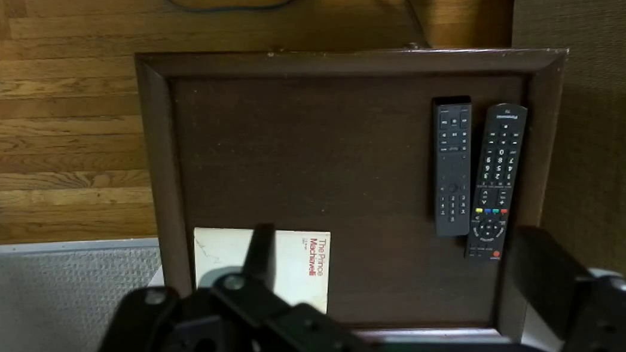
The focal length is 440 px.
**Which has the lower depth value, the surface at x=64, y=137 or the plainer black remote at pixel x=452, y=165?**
The plainer black remote at pixel x=452, y=165

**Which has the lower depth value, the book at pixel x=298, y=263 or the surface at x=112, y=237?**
The book at pixel x=298, y=263

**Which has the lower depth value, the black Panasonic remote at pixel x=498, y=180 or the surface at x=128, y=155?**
The black Panasonic remote at pixel x=498, y=180

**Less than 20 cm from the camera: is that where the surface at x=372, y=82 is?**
No

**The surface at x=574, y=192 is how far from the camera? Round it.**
86 cm

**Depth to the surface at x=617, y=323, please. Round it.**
9 cm

